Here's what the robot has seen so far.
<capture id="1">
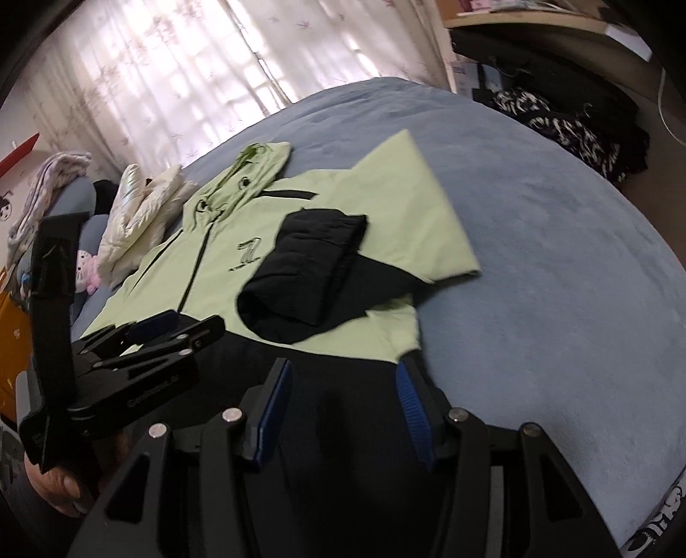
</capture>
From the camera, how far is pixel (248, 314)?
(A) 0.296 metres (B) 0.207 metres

B

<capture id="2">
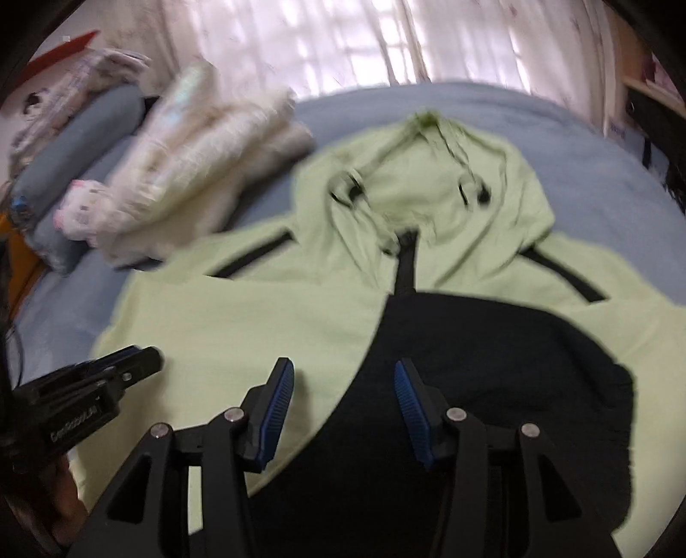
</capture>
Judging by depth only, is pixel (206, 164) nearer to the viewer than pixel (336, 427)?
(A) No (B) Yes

A

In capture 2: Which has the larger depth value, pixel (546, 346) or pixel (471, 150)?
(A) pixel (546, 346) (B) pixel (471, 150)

B

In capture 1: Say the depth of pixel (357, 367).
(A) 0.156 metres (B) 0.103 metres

A

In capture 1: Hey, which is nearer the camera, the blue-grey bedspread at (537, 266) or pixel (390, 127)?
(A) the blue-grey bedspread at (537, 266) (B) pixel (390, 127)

A

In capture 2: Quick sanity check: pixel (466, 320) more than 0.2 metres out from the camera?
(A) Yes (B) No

B

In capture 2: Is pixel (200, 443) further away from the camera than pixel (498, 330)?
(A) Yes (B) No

B

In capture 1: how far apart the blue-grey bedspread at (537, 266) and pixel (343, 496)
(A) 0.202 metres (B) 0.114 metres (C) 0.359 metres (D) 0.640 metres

A

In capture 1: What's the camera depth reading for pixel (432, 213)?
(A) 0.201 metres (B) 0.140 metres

A

